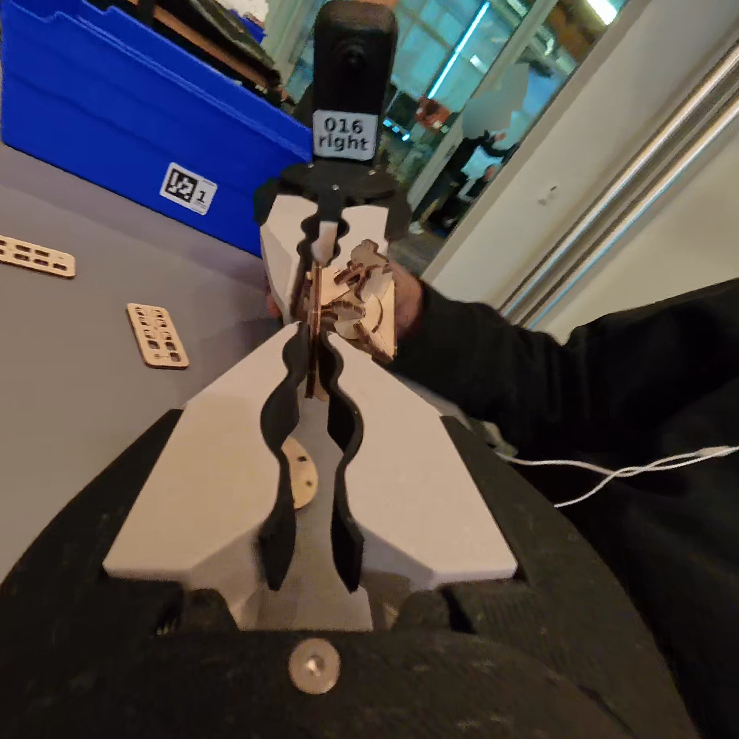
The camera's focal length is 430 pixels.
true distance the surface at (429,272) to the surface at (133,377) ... 3.341 m
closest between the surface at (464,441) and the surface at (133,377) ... the surface at (464,441)
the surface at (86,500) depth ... 0.069 m
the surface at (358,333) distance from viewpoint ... 0.140 m
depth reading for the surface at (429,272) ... 3.414 m
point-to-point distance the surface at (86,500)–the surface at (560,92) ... 3.568 m
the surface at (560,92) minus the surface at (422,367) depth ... 2.515 m
